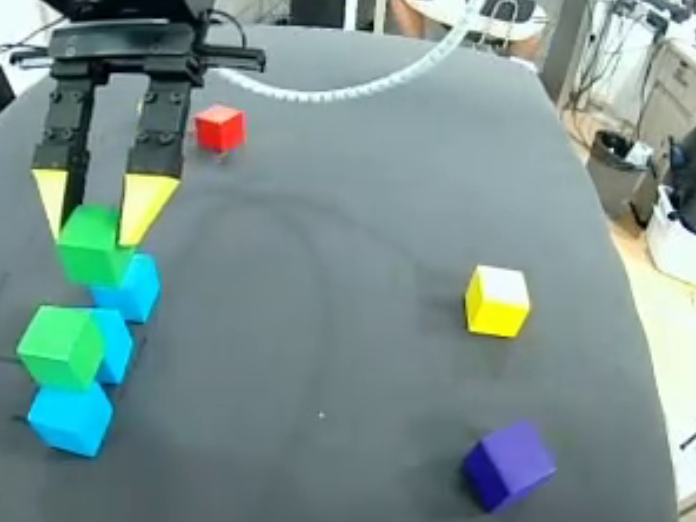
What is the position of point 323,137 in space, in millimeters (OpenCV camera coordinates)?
(-21, -116, 453)

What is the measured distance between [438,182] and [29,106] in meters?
0.497

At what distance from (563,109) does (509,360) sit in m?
2.653

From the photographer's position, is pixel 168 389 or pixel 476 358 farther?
pixel 476 358

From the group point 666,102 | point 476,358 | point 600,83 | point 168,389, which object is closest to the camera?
point 168,389

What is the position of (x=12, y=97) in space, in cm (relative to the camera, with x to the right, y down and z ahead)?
(-142.7, -83.6, 176.9)

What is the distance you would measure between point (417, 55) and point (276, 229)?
0.437 metres

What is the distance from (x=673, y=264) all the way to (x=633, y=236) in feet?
0.757

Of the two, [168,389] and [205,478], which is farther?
[168,389]

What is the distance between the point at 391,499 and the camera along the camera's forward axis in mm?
216

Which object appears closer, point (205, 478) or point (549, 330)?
point (205, 478)

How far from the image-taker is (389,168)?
0.423m

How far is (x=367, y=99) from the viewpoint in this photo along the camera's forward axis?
1.717ft

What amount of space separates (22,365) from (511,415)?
11.53 inches

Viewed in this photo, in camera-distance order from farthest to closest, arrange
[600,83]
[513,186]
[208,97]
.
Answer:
[600,83] → [208,97] → [513,186]

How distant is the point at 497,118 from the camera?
530 mm

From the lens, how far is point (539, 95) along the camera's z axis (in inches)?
24.19

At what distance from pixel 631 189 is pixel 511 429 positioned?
1856mm

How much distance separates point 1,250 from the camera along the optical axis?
0.323 m

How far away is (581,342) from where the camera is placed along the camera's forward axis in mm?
305

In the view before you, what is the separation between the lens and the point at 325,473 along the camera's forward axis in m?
0.223

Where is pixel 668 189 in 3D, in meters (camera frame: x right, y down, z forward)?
(1.212, -0.349, 1.598)

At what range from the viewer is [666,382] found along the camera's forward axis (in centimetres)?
125.9
